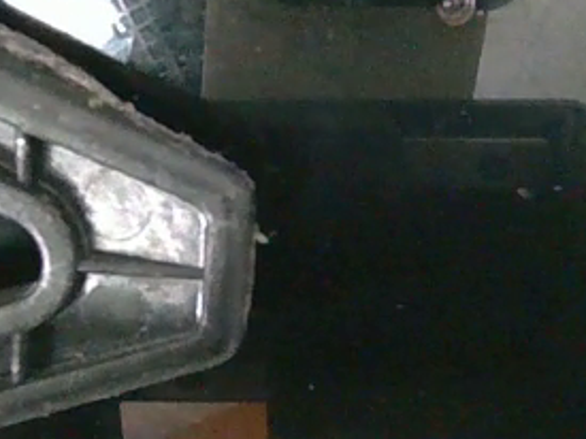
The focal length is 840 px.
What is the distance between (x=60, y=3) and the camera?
2.74 inches

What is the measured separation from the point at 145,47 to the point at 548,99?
0.035 meters

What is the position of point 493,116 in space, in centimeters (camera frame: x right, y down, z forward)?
(1.8, -0.9, 7.3)

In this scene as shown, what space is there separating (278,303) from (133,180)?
21 mm

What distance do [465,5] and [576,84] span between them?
0.039ft

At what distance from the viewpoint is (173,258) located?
6.7cm

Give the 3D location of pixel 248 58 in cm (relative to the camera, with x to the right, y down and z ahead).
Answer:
(-0.4, -1.4, 7.1)

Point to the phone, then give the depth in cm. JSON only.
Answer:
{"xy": [478, 133], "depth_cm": 7.4}

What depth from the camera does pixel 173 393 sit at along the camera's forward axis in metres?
0.084

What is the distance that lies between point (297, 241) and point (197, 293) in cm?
1.3

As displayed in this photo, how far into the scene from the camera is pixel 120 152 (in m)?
0.063

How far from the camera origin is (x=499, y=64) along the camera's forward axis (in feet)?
0.235

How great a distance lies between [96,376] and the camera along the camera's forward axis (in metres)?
0.068

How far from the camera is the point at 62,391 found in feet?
0.223

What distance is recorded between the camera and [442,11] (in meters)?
0.070
